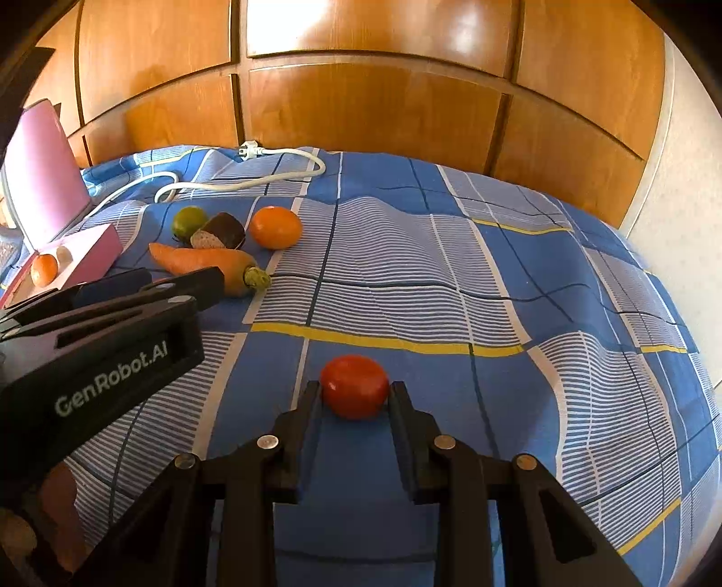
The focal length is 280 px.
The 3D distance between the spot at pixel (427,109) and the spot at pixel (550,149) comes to 222 millimeters.
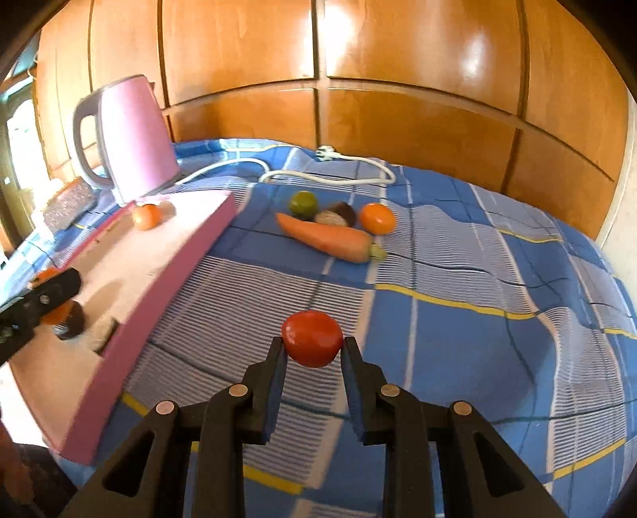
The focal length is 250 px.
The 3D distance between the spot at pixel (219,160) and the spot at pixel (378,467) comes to 560 millimeters.
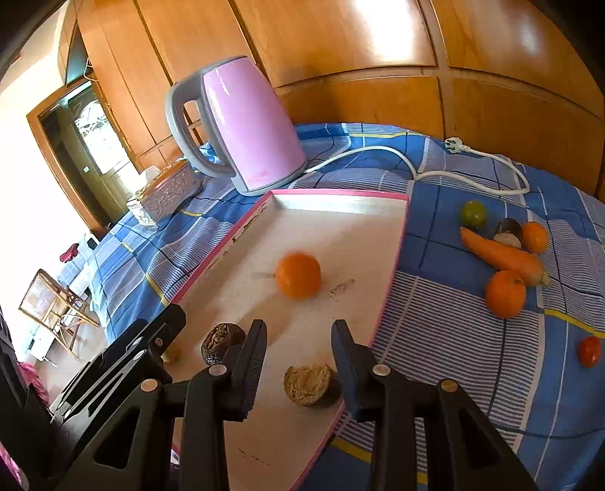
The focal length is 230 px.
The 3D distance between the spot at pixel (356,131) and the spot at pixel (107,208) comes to 4207 millimeters.
